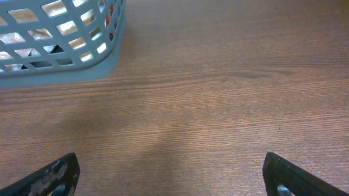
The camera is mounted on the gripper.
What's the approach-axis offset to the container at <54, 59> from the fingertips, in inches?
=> 6.5 inches
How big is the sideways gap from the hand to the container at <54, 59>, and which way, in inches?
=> 6.4 inches to the left
